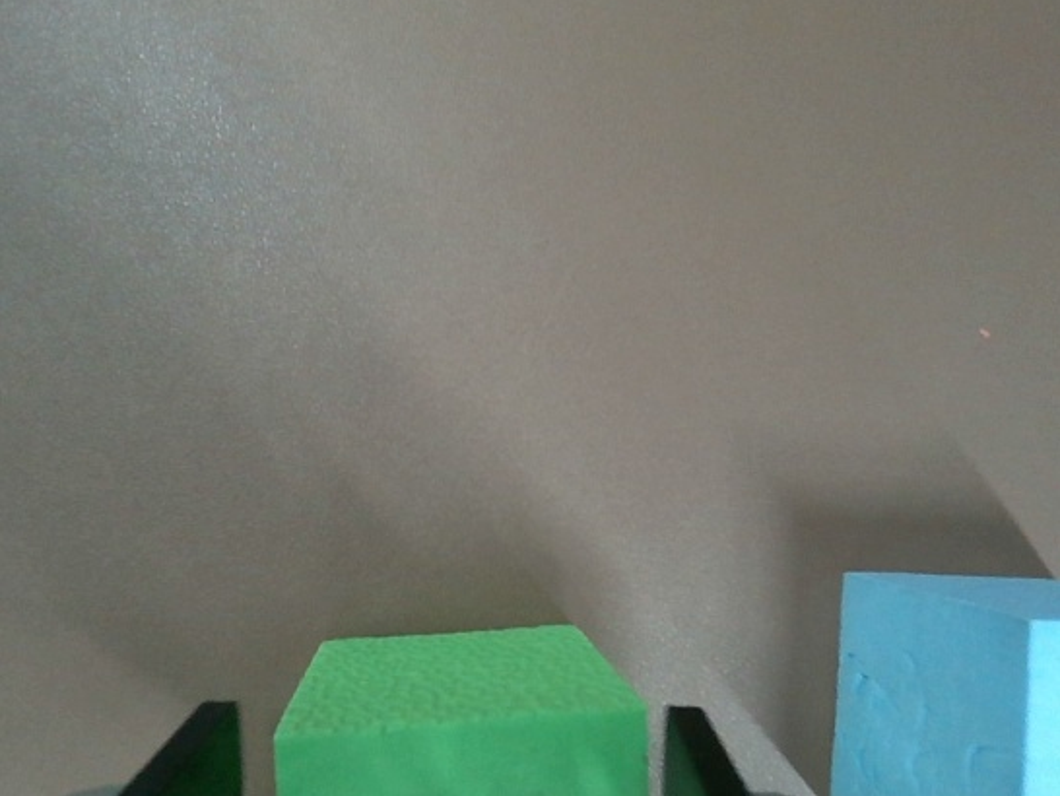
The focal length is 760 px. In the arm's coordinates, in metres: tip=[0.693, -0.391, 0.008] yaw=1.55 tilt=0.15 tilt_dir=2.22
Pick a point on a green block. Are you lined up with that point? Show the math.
Green block: at (459, 779)
Going straight down, the gripper lands at: (451, 750)
Gap right in the picture ≈ -0.001 m
Gap up in the picture ≈ 0.014 m, ignoring height (the point only appears below the landing spot because of the viewpoint)
Picture right, in the arm's axes = (cos(yaw), sin(yaw)) = (cos(1.55), sin(1.55)) = (0.021, 1.000)
Picture up, in the arm's axes = (-sin(yaw), cos(yaw)) = (-1.000, 0.021)
Move = gap right · picture right + gap up · picture up = -0.001 · (0.021, 1.000) + 0.014 · (-1.000, 0.021) = (-0.014, -0.001) m
Target = tip + move = (0.693, -0.391) + (-0.014, -0.001) = (0.679, -0.392) m
Distance to move = √((-0.014)² + (-0.001)²) = 0.014 m
Lined up (within 0.02 m)? 0.014 < 0.02, so yes
